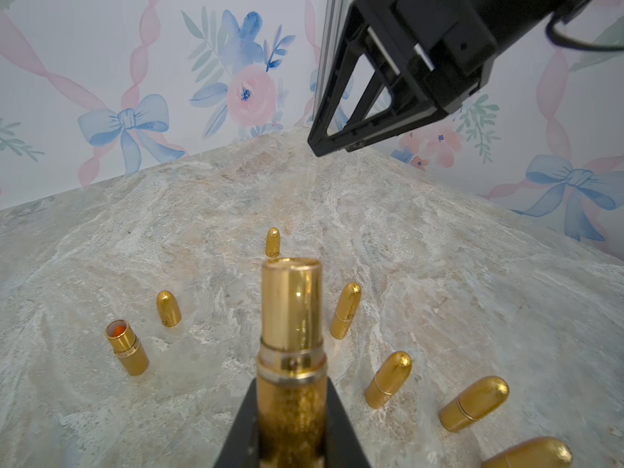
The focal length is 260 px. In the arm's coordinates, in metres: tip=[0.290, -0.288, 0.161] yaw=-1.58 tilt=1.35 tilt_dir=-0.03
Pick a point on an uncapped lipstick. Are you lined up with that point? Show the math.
Uncapped lipstick: pixel (127, 348)
Spot straight below the gripper: (291, 385)
Error right in the picture ≈ -0.125 m
Error up in the picture ≈ 0.069 m
Picture right, in the arm's axes = (cos(yaw), sin(yaw)) = (cos(-1.58), sin(-1.58)) = (-0.009, -1.000)
Picture up, in the arm's axes = (-sin(yaw), cos(yaw)) = (1.000, -0.009)
Move = error right × picture right + error up × picture up = -0.125 × (-0.009, -1.000) + 0.069 × (1.000, -0.009) = (0.070, 0.124) m
New position = tip + move = (0.290, -0.288) + (0.070, 0.124) = (0.360, -0.164) m
Distance to move = √(0.070² + 0.124²) = 0.142 m
Lined up (within 0.02 m)? 0.142 ≥ 0.02, so no
